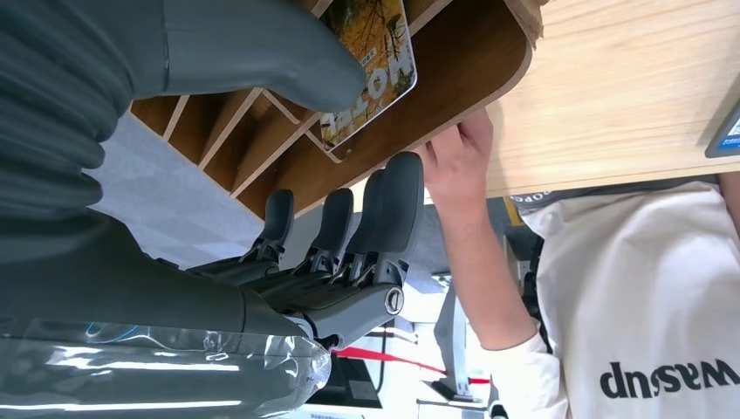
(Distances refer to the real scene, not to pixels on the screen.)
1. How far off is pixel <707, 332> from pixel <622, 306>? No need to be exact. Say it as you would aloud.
Twelve centimetres.
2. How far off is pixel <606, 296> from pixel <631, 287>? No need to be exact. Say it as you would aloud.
Four centimetres.
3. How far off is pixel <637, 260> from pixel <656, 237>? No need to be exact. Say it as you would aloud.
Five centimetres.
